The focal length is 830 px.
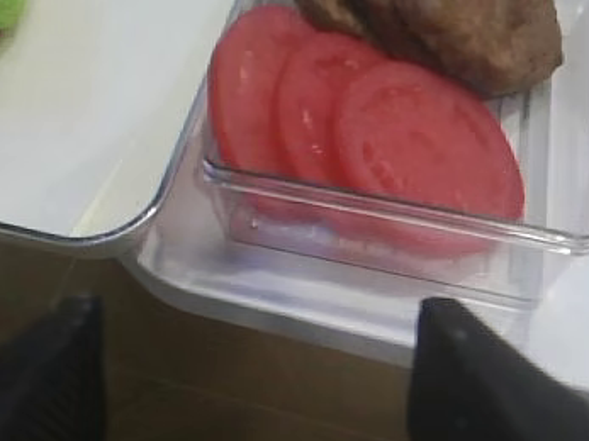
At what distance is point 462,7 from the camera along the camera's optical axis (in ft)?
1.076

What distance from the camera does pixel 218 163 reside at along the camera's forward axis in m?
0.278

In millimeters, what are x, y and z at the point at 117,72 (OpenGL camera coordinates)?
(-78, 65, -359)

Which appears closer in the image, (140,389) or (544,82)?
(544,82)

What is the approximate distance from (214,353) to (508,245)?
91.1 cm

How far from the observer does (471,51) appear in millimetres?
323

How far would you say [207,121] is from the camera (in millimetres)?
294

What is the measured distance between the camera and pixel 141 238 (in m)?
0.305

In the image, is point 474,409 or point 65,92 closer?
point 474,409

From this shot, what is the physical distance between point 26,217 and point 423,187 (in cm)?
15.0

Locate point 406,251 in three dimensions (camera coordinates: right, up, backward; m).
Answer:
(0.040, -0.011, -0.298)

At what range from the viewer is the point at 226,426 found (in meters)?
1.109

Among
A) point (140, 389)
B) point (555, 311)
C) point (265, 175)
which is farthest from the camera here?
point (140, 389)

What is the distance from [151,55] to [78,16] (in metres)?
0.044

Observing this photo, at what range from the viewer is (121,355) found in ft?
3.799

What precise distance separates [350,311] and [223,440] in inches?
33.22

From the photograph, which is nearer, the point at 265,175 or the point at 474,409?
the point at 474,409

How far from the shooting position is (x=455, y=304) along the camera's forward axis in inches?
4.61

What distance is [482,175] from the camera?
318 mm

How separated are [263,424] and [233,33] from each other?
2.900 ft

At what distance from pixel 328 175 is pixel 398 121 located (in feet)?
0.130

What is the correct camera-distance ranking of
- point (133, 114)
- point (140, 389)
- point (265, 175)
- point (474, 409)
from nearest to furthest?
point (474, 409) → point (265, 175) → point (133, 114) → point (140, 389)

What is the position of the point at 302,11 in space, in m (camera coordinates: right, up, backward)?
(0.003, 0.085, -0.332)
